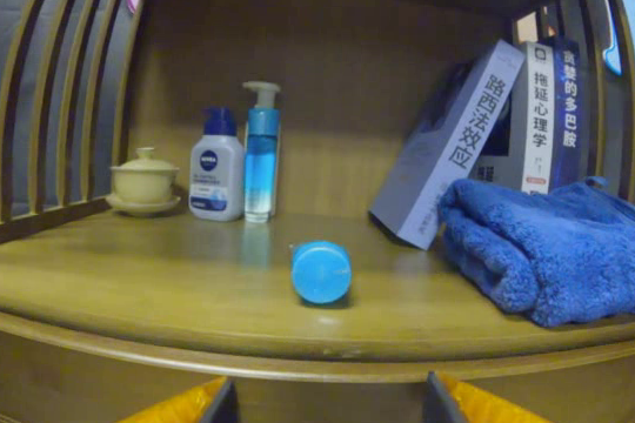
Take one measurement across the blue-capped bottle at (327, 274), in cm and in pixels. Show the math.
Actual span ≈ 3.1 cm
Endpoints: (291, 274), (352, 274)
Apparent span = 352 − 291 = 61 px
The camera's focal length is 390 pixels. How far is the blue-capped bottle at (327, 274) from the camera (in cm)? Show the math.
Distance = focal length × actual span / apparent span = 390 × 3.1 / 61 = 19.8 cm
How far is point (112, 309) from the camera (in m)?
0.167
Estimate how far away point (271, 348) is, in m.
0.160
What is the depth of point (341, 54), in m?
0.465
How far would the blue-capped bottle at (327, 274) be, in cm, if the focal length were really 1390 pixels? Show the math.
Distance = focal length × actual span / apparent span = 1390 × 3.1 / 61 = 70.6 cm
